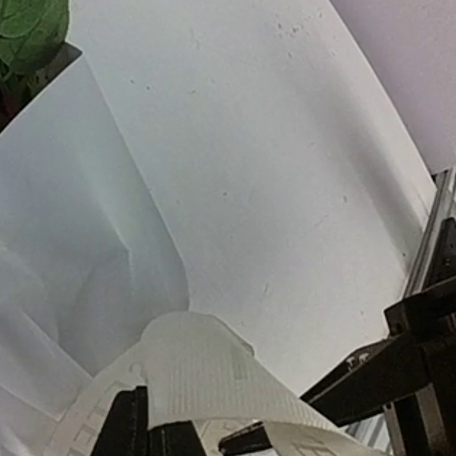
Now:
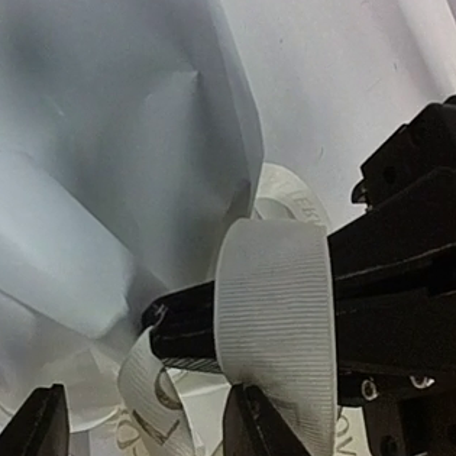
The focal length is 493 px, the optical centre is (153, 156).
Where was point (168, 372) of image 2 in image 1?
moved
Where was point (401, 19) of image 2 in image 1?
[353, 152]
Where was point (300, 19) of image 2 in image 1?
[247, 170]
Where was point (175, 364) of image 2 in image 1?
moved
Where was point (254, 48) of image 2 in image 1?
[202, 202]
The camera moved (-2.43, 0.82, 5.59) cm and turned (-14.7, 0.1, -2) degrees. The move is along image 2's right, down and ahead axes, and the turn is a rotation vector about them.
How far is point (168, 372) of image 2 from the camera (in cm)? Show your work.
Same point in image 1: it moved, so can't triangulate
Depth ≈ 10.0 cm
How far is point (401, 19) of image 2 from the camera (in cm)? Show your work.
Same point in image 1: (353, 152)
Lens distortion: too large to triangulate
Depth ≈ 40.5 cm
